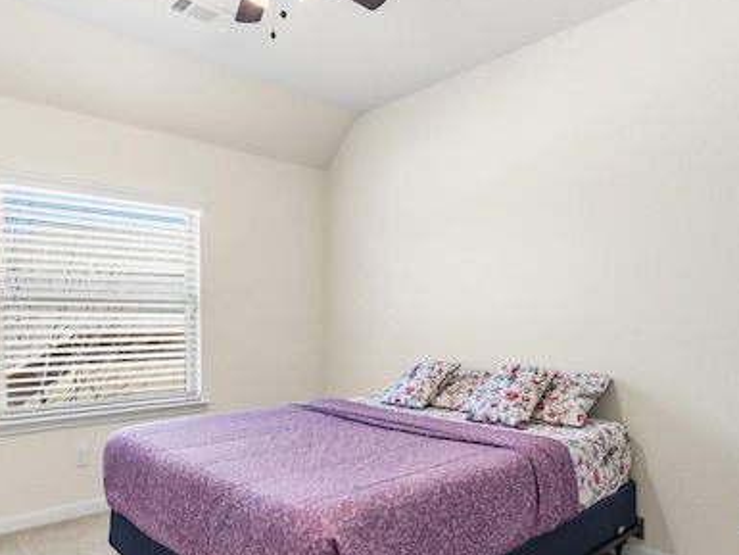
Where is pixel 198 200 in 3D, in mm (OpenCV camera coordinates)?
(-1227, -538, 3950)

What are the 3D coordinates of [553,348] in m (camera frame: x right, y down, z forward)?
(1.05, 0.41, 3.16)

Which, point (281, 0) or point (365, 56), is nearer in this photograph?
point (281, 0)

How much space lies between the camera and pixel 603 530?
2.51 meters

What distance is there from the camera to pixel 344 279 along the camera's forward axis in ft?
14.9

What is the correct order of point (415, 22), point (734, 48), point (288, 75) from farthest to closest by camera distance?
point (288, 75), point (415, 22), point (734, 48)

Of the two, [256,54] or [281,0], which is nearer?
[281,0]

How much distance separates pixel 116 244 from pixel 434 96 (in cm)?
236

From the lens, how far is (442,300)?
3.77 meters

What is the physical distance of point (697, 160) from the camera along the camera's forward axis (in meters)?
2.68

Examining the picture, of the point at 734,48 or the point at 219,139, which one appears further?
the point at 219,139

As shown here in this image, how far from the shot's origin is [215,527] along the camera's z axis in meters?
1.72

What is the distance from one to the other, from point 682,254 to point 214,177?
119 inches

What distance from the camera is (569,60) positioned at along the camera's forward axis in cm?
318

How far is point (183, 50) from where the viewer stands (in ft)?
11.1

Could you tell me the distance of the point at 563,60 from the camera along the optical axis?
3206 mm

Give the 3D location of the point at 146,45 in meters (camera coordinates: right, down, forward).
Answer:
(-1.30, -1.34, 3.29)

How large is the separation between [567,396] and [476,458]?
3.00 ft

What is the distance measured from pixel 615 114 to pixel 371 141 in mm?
1885

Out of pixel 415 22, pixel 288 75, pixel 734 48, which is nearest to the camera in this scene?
pixel 734 48

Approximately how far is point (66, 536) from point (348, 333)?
2390 millimetres

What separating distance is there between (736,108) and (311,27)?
83.3 inches

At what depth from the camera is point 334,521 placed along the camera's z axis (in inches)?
58.6
